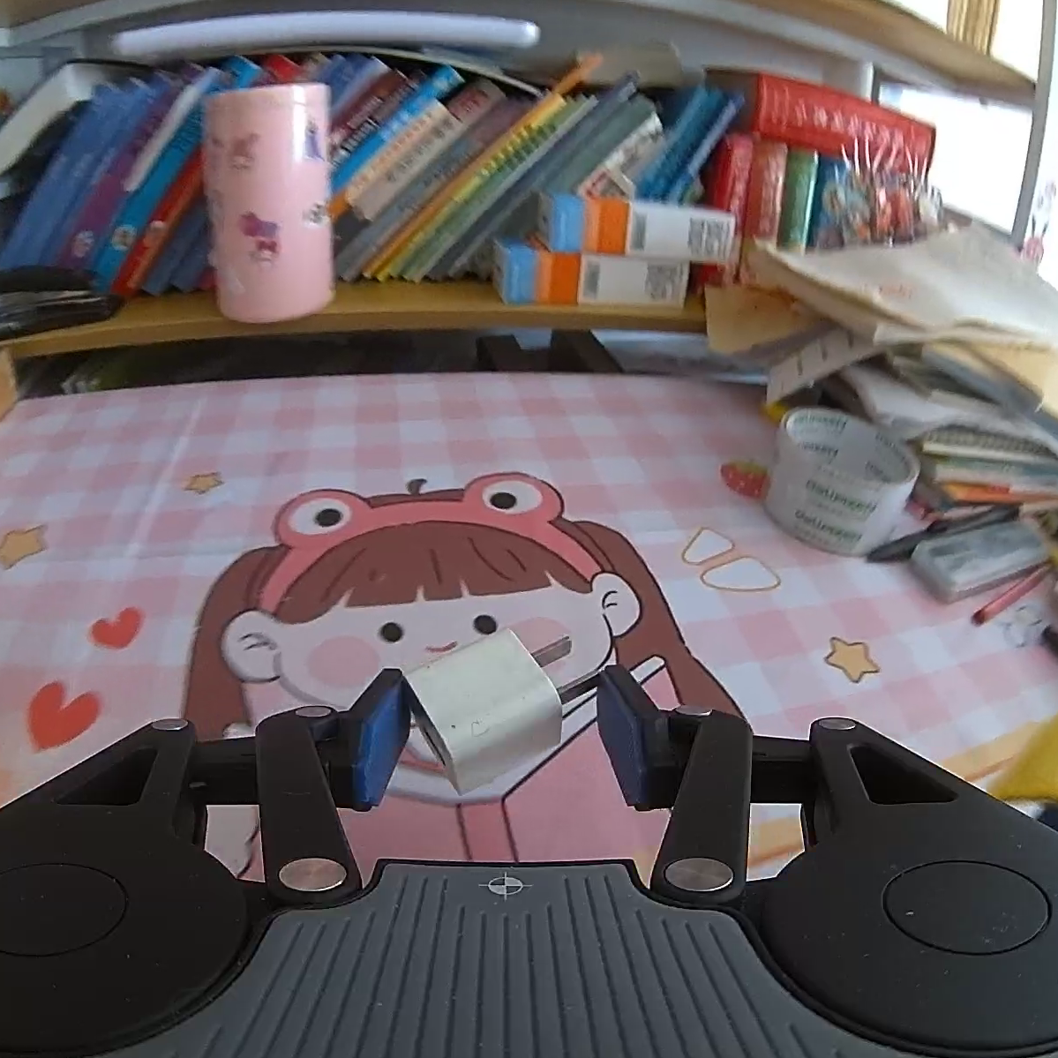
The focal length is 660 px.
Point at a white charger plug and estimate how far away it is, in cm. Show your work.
Location: (490, 703)
Edges: (425, 735), (551, 681)
Span in the image = √((551 − 425)² + (735 − 681)²) = 137 px
Physical span ≈ 2.8 cm
Distance = focal length × physical span / span in the image = 660 × 2.8 / 137 = 13.5 cm
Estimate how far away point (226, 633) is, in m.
0.24
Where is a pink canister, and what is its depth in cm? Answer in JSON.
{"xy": [269, 201], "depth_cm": 36.3}
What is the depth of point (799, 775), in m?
0.09
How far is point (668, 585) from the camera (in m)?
0.28
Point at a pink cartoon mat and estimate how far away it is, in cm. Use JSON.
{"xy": [417, 443], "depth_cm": 36.5}
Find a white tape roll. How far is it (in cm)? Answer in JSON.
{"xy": [836, 477], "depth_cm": 29.0}
